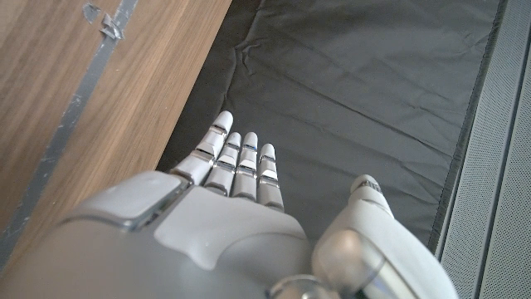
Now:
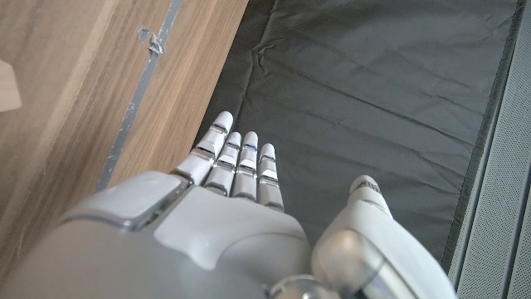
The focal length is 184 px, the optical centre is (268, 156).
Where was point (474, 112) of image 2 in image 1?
[453, 125]
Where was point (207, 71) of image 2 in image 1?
[183, 65]
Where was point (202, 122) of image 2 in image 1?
[178, 122]
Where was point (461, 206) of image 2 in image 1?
[439, 216]
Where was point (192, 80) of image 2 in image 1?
[163, 74]
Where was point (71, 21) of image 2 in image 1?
out of view
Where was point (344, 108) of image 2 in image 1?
[330, 114]
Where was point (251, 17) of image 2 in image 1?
[236, 12]
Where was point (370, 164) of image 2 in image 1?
[354, 172]
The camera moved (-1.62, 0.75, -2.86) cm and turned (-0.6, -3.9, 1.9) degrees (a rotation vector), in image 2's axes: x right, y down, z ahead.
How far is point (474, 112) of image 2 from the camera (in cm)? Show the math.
In image 1: (453, 125)
Lens distortion: small
Corrected for the turn = (453, 125) rotated by (0.6, 3.9, -1.9) degrees = (479, 114)
Shift in x = 479 − 474 = 5 px, too small to triangulate
Depth by eye ≈ 60.8 cm
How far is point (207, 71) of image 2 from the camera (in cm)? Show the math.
In image 1: (183, 65)
Lens distortion: small, but non-square pixels can throw off triangulation
Depth by eye ≈ 42.9 cm
